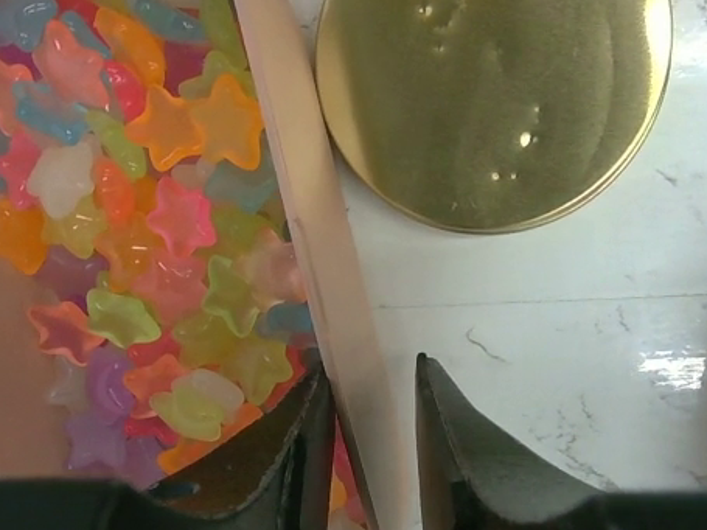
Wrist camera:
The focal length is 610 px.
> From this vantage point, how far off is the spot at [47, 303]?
Approximately 17.9 centimeters
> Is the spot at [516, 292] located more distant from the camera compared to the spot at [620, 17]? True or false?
True
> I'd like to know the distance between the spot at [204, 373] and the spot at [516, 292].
Approximately 8.7 centimeters
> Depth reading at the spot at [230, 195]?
Approximately 15.8 centimeters
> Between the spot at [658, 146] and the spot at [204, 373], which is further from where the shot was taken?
The spot at [204, 373]
